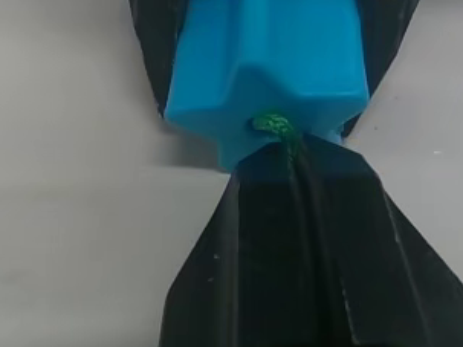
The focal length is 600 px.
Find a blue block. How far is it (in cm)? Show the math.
Location: (271, 43)
Opposite edges: (174, 64), (361, 40)
Apparent size = sqrt((361 - 174)**2 + (64 - 40)**2) = 189 px
Physical size ~ 3.2 cm
Depth = focal length * physical size / apparent size = 600 * 3.2 / 189 = 10.2 cm
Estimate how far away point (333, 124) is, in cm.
10.2
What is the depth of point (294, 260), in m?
0.065
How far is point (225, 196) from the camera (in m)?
0.076
